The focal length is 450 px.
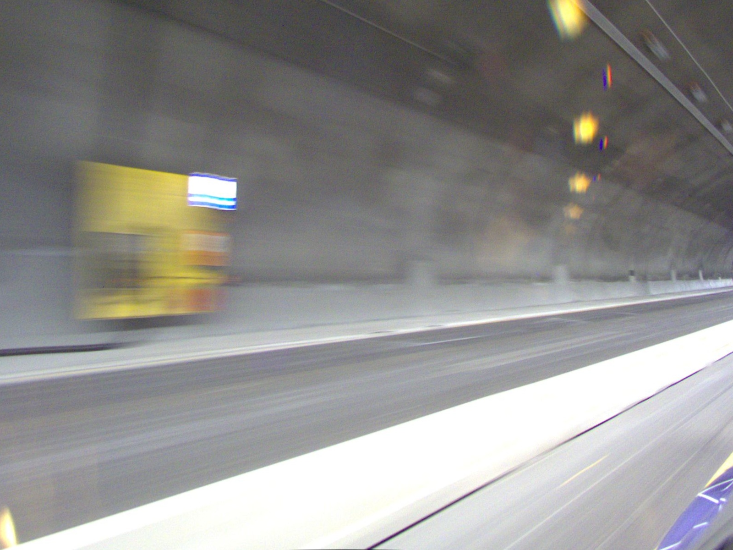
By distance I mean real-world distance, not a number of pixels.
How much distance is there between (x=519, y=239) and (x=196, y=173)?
43.4 feet

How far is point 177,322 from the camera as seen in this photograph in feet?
29.2

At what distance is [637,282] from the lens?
28.0 m

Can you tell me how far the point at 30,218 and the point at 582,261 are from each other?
22.2 metres

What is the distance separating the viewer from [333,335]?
994 cm

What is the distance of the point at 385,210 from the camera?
42.3 feet

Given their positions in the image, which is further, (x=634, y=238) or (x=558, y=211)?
(x=634, y=238)

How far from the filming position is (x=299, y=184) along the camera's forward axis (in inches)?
424

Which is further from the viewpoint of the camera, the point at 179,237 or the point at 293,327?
the point at 293,327

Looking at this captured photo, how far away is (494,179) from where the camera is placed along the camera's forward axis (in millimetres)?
15492

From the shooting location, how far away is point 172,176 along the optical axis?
8193mm

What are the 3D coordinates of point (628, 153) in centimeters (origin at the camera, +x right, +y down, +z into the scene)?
(1081, -483, 1922)

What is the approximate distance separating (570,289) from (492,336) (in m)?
12.6

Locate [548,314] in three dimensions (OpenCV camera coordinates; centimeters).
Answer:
(639, 132, 1631)

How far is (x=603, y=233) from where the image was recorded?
2374 cm

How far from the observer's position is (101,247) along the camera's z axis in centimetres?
745

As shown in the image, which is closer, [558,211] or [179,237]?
[179,237]

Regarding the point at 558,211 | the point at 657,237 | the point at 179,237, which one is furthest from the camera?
the point at 657,237

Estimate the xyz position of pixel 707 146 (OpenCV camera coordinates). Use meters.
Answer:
(15.96, -5.80, 21.97)

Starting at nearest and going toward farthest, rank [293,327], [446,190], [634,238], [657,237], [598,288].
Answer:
1. [293,327]
2. [446,190]
3. [598,288]
4. [634,238]
5. [657,237]

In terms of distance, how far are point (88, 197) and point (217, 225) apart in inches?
97.6

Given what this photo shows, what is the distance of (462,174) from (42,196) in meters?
11.1

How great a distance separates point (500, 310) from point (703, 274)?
34932 millimetres
